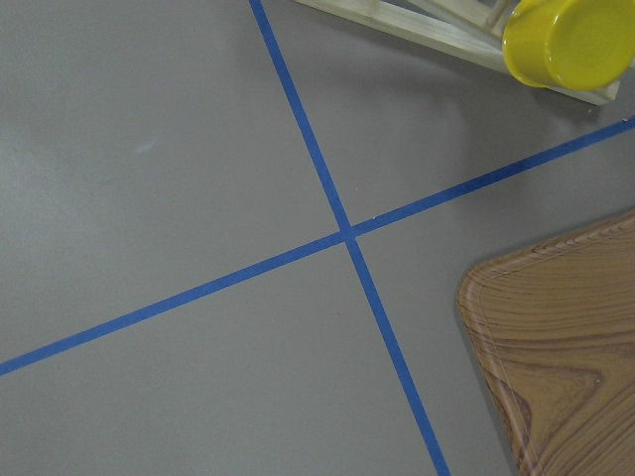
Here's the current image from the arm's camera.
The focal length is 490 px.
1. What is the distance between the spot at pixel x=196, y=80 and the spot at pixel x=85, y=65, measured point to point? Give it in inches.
about 4 inches
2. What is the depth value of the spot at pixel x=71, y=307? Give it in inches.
about 16 inches
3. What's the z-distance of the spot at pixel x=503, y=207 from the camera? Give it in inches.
about 16 inches
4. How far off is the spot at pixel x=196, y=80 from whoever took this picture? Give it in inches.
about 17 inches
